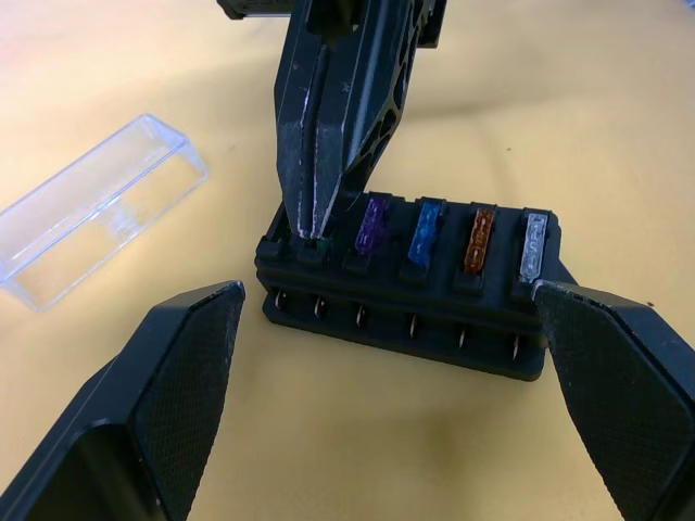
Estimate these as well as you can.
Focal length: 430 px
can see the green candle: No.
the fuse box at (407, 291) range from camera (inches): 4.8
